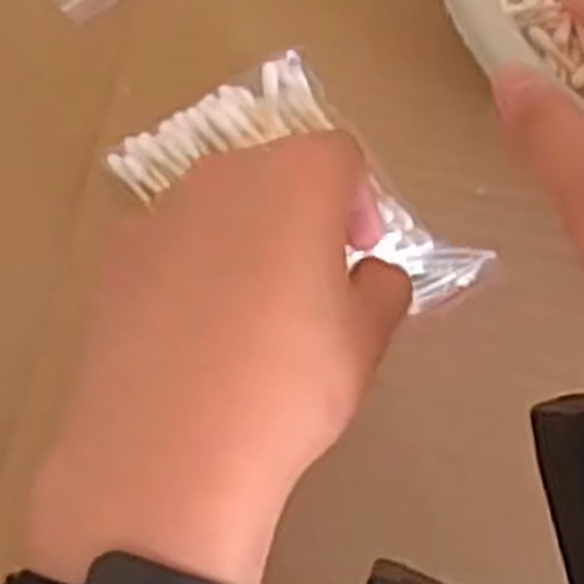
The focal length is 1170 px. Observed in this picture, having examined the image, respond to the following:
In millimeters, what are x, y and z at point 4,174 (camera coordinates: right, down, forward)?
(-94, -39, 375)

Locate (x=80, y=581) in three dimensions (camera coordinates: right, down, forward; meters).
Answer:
(-0.038, 0.051, 0.207)

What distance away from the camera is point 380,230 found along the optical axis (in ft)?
1.15

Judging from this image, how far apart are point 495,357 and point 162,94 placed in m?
0.14

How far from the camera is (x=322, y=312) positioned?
0.25m

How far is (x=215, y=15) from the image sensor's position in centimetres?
39.2

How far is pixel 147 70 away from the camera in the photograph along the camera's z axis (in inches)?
15.24

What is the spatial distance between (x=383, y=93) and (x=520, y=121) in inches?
3.59

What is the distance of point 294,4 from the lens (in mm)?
393

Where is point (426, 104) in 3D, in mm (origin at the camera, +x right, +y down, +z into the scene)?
(44, -62, 387)

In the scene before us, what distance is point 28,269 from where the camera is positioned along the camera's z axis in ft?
1.20

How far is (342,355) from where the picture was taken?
0.24 meters

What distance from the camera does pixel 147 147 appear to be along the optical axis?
0.37 metres

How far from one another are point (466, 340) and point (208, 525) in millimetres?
166

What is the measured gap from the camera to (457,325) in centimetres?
36.5
